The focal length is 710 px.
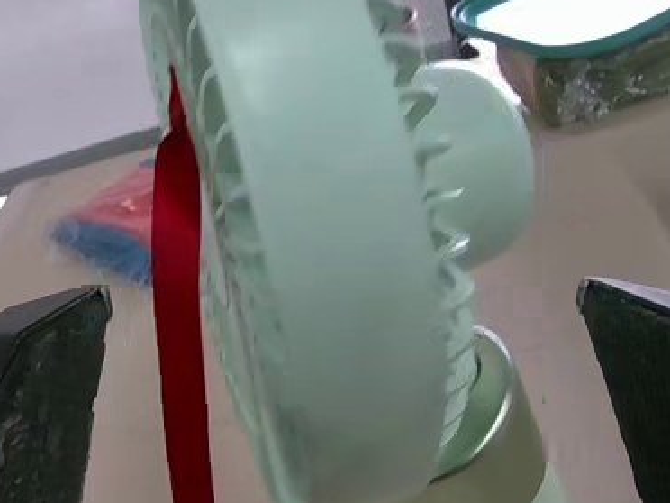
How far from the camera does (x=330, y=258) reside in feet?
0.275

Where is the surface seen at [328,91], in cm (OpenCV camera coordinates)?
(-0.1, -1.9, 8.5)

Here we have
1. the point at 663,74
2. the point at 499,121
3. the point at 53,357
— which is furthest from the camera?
the point at 663,74

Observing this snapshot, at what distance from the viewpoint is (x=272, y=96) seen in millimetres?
84

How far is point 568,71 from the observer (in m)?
0.451

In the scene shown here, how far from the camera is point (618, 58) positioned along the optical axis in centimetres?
44.1

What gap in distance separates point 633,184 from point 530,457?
27.4 cm

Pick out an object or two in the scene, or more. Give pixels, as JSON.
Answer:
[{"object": "red ribbon", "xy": [186, 366]}]

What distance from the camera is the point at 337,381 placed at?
0.088m

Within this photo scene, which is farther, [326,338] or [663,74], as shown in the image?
[663,74]

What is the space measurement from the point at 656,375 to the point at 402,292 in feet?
0.103

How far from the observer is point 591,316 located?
0.330ft

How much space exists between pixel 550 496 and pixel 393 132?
0.539 feet

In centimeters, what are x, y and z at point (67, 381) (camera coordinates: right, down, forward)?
(-3.1, 1.5, 8.1)

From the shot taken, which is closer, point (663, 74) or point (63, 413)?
point (63, 413)

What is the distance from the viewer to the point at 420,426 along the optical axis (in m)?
0.096

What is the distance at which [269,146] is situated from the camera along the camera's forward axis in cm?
8.3

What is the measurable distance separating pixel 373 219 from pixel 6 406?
0.044m
